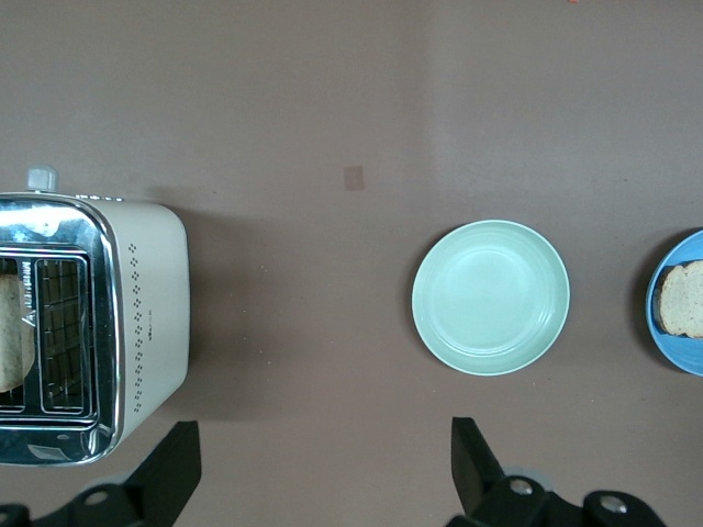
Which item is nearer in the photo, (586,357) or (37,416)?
(37,416)

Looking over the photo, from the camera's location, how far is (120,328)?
0.378 m

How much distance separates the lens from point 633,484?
585mm

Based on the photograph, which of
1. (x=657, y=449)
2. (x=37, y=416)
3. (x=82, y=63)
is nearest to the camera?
(x=37, y=416)

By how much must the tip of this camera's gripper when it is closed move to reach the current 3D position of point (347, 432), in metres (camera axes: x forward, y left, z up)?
(0.410, 0.000, -0.160)

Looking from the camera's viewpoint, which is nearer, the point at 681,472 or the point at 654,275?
the point at 654,275

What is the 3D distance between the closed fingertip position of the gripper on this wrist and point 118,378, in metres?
0.301

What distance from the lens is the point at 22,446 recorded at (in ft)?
1.255

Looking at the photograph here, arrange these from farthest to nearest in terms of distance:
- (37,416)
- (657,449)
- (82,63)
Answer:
(657,449)
(82,63)
(37,416)

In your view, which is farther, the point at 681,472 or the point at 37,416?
the point at 681,472

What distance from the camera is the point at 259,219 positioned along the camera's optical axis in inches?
21.36

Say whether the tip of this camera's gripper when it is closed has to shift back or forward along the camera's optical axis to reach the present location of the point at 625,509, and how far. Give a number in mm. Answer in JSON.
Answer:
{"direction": "back", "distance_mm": 72}

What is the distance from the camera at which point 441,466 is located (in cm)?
58.1

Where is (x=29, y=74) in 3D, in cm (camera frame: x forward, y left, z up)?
(52.1, 40.1, 23.9)

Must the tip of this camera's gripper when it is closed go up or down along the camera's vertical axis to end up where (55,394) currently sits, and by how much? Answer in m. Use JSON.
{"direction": "down", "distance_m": 0.055}

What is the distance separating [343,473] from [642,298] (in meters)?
0.464

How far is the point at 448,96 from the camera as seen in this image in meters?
0.527

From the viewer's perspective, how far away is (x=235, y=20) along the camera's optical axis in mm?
516

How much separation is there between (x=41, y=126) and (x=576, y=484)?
2.784ft

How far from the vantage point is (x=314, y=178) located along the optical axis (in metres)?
0.537

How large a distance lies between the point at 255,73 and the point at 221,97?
5.2 centimetres

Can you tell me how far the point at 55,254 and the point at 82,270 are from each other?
0.086 feet

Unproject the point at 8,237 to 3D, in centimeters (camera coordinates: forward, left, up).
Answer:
(35.9, 29.5, 2.6)

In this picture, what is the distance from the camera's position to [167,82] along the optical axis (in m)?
0.523

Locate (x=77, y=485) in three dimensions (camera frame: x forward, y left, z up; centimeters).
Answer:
(58.3, 38.3, -30.1)

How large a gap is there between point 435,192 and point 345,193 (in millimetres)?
114

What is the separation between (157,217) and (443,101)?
1.202 feet
